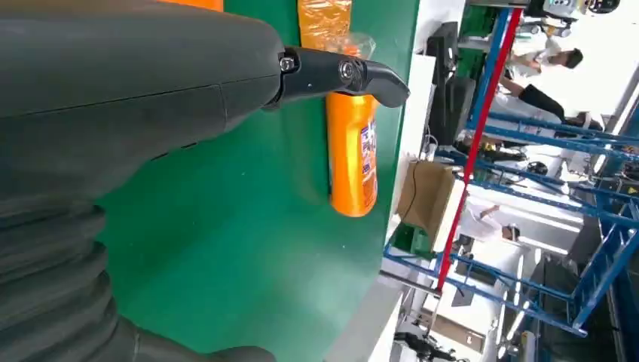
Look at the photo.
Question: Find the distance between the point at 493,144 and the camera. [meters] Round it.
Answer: Approx. 3.70 meters

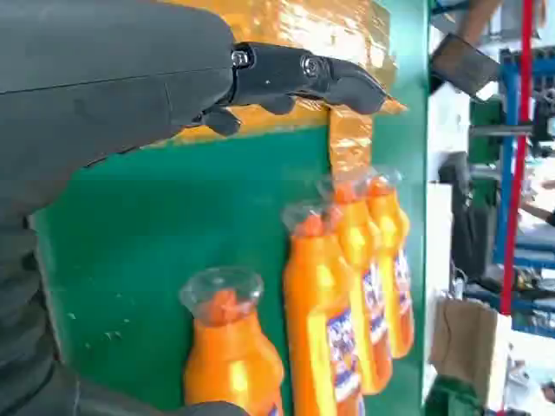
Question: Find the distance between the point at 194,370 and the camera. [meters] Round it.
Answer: Approx. 0.29 meters

